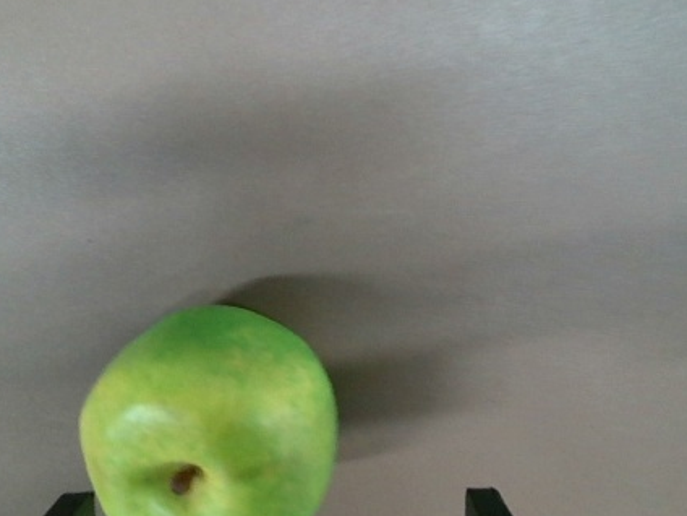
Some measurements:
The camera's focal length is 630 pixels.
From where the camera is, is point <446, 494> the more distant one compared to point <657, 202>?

yes

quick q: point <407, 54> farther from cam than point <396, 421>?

no

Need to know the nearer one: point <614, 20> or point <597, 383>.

point <614, 20>

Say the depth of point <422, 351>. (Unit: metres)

approximately 0.235 m

